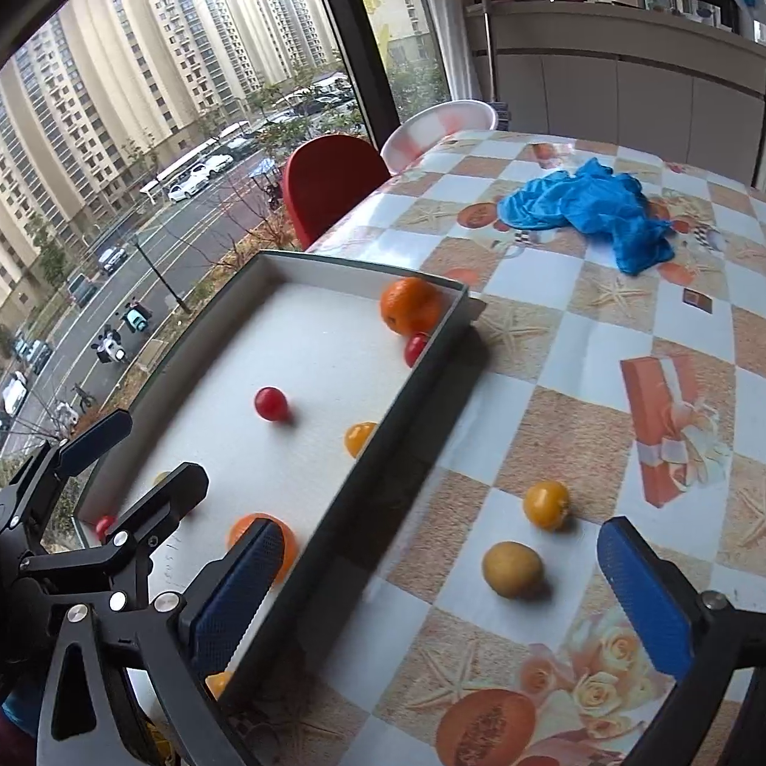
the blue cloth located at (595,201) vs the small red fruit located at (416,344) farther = the blue cloth
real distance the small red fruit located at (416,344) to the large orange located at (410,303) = 0.026 meters
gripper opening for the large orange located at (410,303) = 0.036 meters
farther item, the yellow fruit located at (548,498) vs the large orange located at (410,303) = the large orange
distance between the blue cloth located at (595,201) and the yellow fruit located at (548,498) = 0.246 meters
